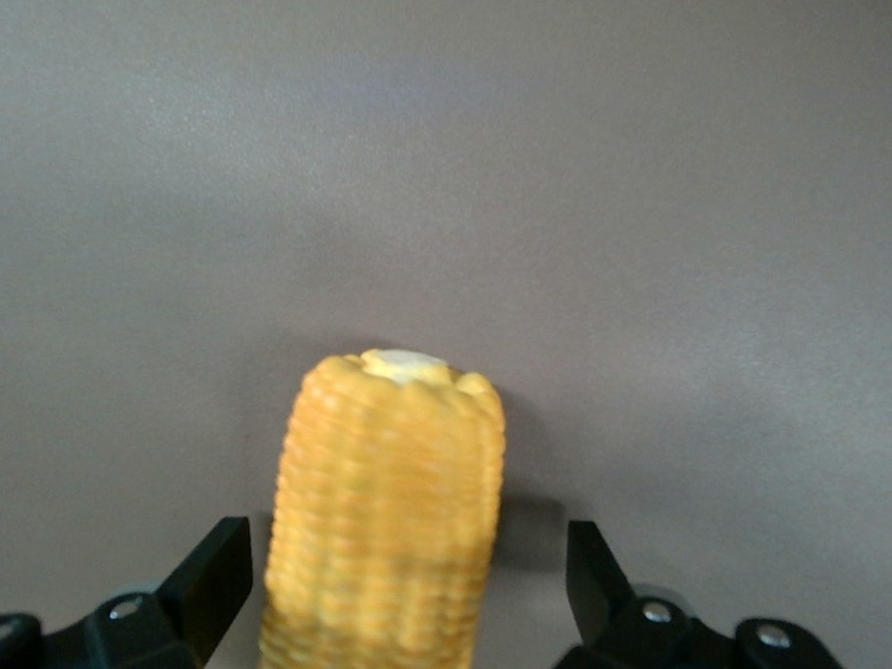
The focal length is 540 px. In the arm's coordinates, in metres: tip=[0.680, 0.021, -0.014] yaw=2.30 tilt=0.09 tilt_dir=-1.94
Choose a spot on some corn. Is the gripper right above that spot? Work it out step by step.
Corn: pixel (388, 502)
Going straight down, the gripper lands at: (414, 532)
Gap right in the image: about 0.000 m
Gap up in the image: about 0.027 m
Image right, in the arm's axes = (cos(yaw), sin(yaw)) = (cos(2.30), sin(2.30)) = (-0.666, 0.746)
Image up, in the arm's axes = (-sin(yaw), cos(yaw)) = (-0.746, -0.666)
Move = gap right * image right + gap up * image up = 0.000 * (-0.666, 0.746) + 0.027 * (-0.746, -0.666) = (-0.020, -0.018) m
New position = tip + move = (0.680, 0.021) + (-0.020, -0.018) = (0.660, 0.003) m
Distance to move = sqrt((-0.020)^2 + (-0.018)^2) = 0.027 m
Lined up (within 0.02 m)? 0.027 >= 0.02, so no
